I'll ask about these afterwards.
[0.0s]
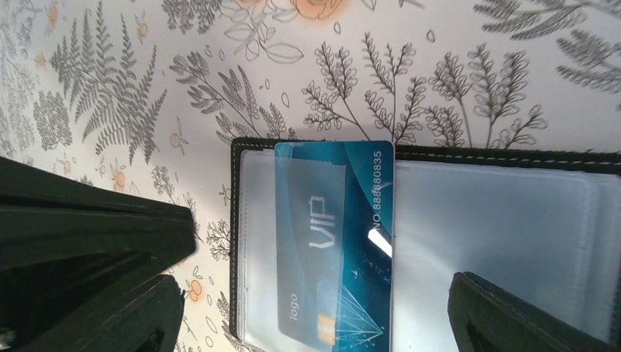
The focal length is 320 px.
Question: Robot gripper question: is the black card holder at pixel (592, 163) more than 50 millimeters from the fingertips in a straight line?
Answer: yes

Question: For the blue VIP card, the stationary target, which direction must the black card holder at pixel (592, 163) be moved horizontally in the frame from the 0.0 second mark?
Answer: left

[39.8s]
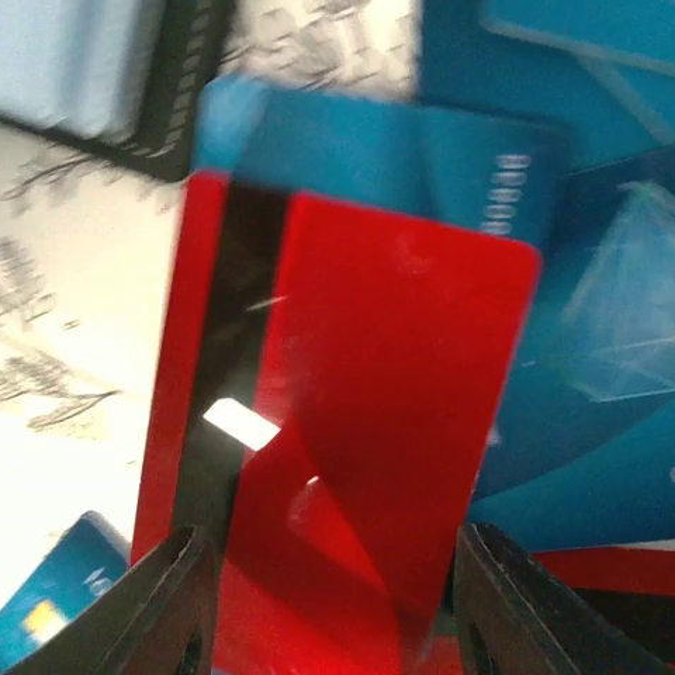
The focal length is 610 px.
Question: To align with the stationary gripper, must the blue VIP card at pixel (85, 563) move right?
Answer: yes

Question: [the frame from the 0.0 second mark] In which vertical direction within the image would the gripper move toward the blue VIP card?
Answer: up

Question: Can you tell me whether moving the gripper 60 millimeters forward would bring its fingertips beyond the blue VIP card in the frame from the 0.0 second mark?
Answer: yes

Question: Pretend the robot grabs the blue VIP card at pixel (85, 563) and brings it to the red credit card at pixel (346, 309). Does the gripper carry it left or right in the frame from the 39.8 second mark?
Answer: right

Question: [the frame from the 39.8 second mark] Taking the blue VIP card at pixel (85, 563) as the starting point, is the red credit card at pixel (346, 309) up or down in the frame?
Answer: up

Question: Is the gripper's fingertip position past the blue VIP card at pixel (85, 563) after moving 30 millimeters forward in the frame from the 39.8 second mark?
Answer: yes

